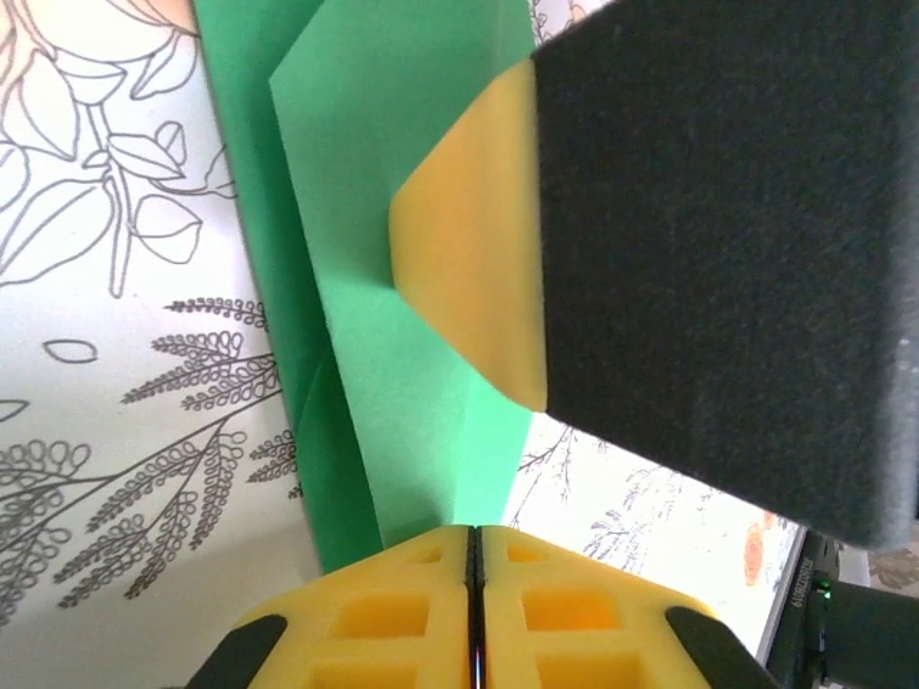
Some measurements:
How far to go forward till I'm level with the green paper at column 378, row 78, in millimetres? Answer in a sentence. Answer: Along the tool axis, the green paper at column 378, row 78 sits beyond the tool tip by 26 millimetres.
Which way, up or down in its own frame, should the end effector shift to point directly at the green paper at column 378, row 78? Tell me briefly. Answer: Shift up.
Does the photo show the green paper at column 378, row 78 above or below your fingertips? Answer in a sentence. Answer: The green paper at column 378, row 78 appears above the fingertips in the photo.
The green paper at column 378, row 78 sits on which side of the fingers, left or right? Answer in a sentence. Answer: Aligning the TCP with the green paper at column 378, row 78 requires a shift to the left.
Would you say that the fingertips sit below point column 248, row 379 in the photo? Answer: Yes.
